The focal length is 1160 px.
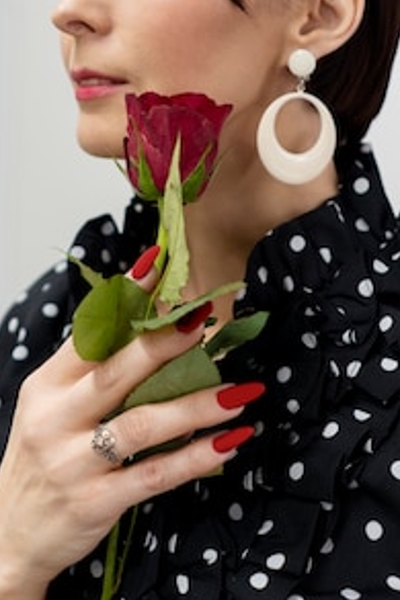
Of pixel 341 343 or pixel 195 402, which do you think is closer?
pixel 195 402

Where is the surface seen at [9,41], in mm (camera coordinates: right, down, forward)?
(-914, -1237, 5416)

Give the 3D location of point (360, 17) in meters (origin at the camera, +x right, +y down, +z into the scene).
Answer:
(0.12, -0.21, 0.83)

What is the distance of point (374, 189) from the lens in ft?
2.84

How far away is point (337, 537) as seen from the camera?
0.80 metres

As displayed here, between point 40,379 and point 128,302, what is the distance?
114 mm

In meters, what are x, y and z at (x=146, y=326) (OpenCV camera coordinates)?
(-0.03, 0.01, 0.60)

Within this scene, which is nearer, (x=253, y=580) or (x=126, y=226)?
(x=253, y=580)

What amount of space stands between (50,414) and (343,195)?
0.99 feet

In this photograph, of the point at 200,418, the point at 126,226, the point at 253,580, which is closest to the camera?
the point at 200,418

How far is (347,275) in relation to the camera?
821 mm

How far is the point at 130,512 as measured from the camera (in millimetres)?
766

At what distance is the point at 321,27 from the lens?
0.84m

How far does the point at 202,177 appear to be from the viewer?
1.90 ft

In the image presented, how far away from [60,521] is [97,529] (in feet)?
0.07

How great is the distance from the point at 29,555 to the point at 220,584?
0.14m

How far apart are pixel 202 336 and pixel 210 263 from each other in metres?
0.28

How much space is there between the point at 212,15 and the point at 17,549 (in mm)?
373

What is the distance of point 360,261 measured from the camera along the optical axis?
32.6 inches

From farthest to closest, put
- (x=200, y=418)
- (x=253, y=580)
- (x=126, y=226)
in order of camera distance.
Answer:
(x=126, y=226) → (x=253, y=580) → (x=200, y=418)

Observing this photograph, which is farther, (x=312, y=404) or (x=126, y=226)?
(x=126, y=226)

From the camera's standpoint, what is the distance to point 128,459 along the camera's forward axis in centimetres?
70

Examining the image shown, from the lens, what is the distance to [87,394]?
2.16 ft
